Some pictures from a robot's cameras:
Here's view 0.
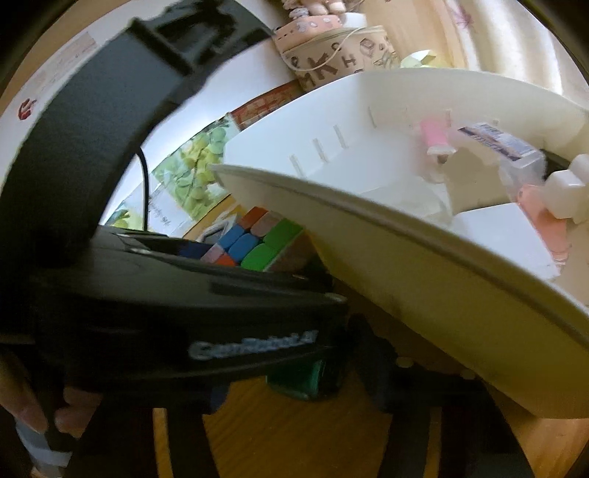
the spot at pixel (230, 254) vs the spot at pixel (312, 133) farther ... the spot at pixel (312, 133)
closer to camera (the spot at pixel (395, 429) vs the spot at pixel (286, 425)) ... the spot at pixel (395, 429)
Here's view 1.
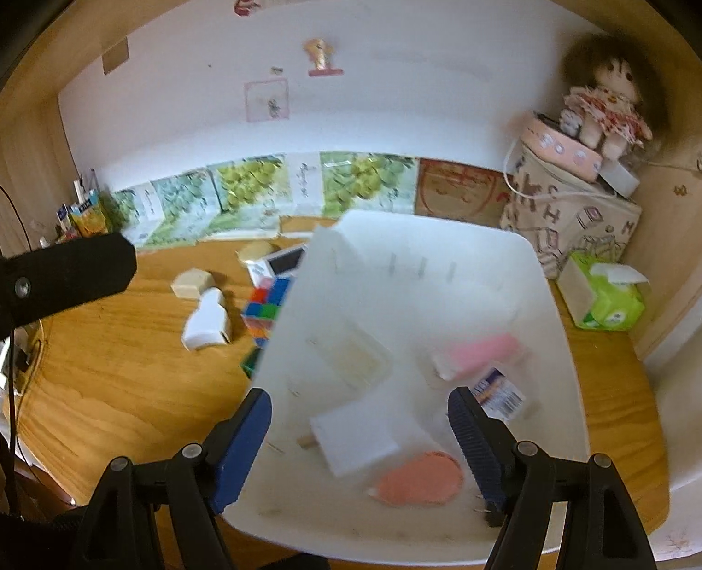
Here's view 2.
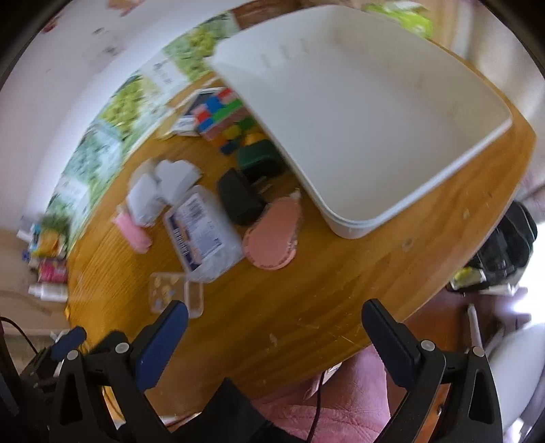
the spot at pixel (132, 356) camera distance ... 57 millimetres
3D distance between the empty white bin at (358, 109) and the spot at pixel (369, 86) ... 56 millimetres
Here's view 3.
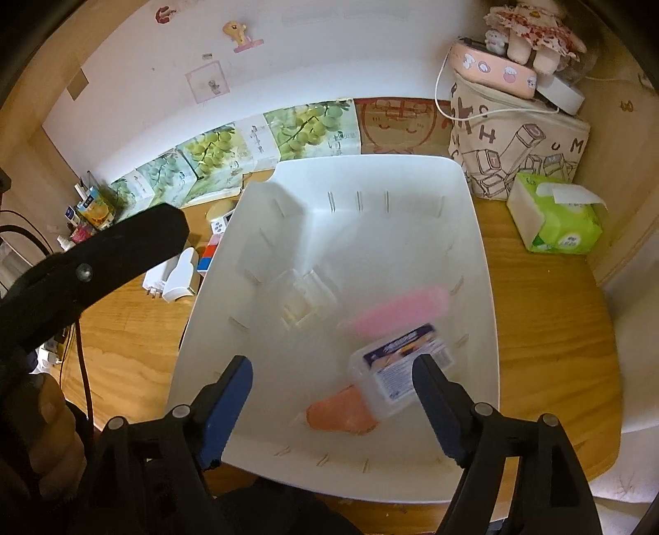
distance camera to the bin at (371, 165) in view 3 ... 259 millimetres
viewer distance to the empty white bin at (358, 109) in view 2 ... 202 millimetres
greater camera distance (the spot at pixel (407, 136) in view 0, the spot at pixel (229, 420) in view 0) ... the spot at pixel (407, 136) in view 0
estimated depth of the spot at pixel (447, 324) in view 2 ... 657 millimetres
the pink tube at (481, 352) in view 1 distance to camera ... 248 millimetres
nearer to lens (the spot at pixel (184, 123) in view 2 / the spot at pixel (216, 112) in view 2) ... the spot at pixel (216, 112) in view 2
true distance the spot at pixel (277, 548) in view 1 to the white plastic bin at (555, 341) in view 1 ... 293 millimetres
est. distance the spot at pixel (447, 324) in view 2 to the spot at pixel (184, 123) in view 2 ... 1136 millimetres
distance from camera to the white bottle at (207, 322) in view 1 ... 285 millimetres
